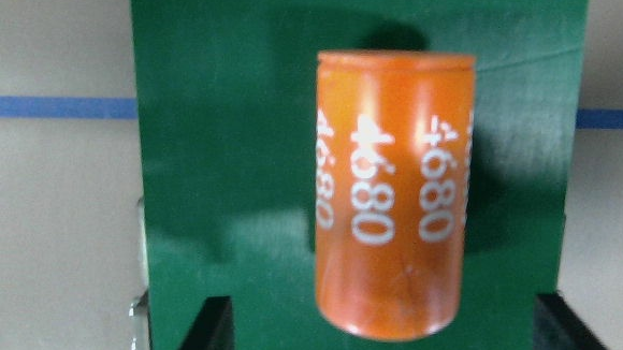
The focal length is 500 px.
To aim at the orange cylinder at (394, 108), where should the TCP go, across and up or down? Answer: 0.0 centimetres right, 6.5 centimetres up
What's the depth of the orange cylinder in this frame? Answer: About 12.9 centimetres
